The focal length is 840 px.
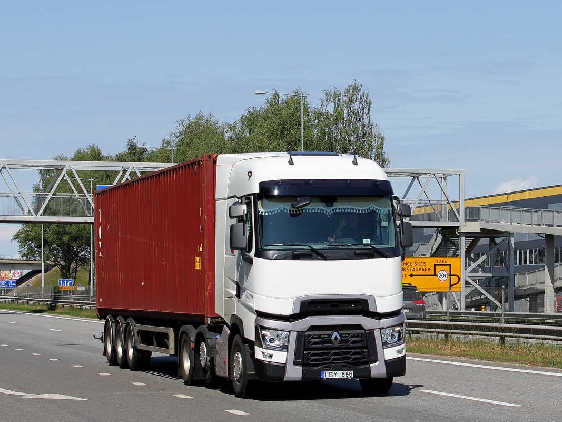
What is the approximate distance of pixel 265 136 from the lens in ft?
236

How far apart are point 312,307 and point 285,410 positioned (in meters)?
1.38

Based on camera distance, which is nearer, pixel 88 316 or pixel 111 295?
pixel 111 295

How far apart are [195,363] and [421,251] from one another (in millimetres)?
50560

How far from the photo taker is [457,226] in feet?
172

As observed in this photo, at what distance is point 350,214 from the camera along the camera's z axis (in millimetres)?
11582

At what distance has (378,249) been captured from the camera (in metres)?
11.5

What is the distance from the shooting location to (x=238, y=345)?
11.8 metres

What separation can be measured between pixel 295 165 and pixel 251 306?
208cm

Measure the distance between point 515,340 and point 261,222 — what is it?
11849 mm

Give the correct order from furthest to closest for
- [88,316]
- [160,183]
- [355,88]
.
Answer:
1. [355,88]
2. [88,316]
3. [160,183]

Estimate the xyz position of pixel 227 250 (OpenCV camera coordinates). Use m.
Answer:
(-0.80, 0.59, 12.61)

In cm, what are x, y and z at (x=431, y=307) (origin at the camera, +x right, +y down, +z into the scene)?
(664, 428, 3729)

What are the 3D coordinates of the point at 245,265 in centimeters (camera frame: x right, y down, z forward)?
(-49, 75, 1168)

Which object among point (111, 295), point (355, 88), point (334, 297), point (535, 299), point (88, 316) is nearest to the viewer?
point (334, 297)

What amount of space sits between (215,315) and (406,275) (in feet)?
74.1

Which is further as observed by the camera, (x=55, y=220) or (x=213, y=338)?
(x=55, y=220)

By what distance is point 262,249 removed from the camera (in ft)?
37.0

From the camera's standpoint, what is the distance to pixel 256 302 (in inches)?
443

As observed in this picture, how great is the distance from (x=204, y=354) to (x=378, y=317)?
317 centimetres

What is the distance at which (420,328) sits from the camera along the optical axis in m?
24.3

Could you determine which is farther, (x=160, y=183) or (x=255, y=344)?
(x=160, y=183)

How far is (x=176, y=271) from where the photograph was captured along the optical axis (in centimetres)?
1436
